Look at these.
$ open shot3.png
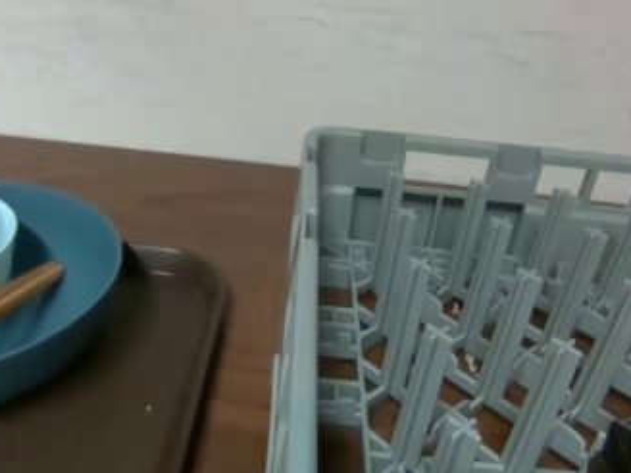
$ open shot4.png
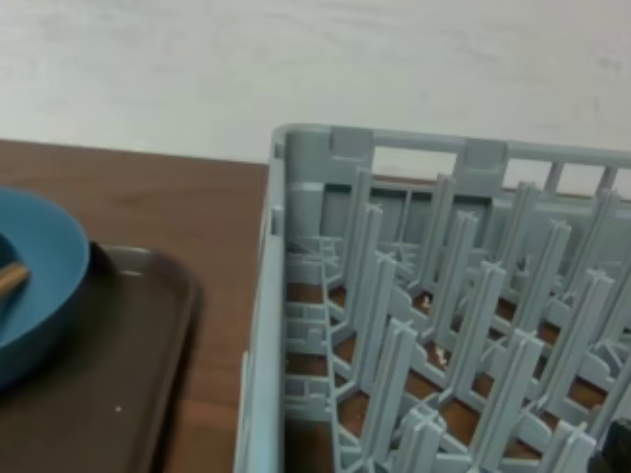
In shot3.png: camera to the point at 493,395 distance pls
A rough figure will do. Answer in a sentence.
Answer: I'd estimate 34 cm.
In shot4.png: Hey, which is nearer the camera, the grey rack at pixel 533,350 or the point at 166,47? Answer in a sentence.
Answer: That would be the grey rack at pixel 533,350.
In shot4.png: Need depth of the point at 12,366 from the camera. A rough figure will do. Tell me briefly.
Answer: Roughly 29 cm.
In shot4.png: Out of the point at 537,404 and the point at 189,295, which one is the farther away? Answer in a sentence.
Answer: The point at 189,295 is further away.
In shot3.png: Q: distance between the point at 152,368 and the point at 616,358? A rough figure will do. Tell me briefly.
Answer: 25 cm or so.
